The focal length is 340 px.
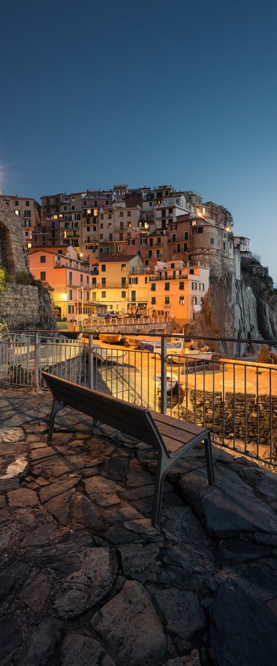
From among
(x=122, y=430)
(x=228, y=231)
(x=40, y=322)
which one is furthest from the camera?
(x=228, y=231)

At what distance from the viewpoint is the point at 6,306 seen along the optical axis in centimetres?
2475

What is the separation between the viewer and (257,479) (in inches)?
142

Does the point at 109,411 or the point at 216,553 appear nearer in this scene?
the point at 216,553

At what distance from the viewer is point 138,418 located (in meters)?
2.64

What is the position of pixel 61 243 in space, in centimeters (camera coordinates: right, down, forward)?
(-1757, -2049, 7844)

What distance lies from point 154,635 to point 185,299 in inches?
2146

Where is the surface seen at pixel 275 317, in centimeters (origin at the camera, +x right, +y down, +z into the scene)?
(2936, -328, 7362)

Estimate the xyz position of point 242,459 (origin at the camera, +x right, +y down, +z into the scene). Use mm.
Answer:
(1299, 1568, 4262)

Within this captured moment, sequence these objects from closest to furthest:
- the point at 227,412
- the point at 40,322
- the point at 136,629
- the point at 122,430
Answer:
the point at 136,629, the point at 122,430, the point at 227,412, the point at 40,322

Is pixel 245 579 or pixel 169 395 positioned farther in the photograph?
pixel 169 395

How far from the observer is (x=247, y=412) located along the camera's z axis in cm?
1786

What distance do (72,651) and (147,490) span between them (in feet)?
5.30

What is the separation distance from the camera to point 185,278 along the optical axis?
2175 inches

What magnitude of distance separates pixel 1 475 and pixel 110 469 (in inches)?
44.8

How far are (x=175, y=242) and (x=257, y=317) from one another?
925 inches

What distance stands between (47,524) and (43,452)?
5.07 ft

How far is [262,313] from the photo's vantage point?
72.0 meters

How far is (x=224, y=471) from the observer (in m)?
3.63

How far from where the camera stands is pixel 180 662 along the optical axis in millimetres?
1637

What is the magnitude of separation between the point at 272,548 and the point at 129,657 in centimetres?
136

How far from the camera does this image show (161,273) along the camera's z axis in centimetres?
5825

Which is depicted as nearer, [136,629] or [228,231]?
[136,629]
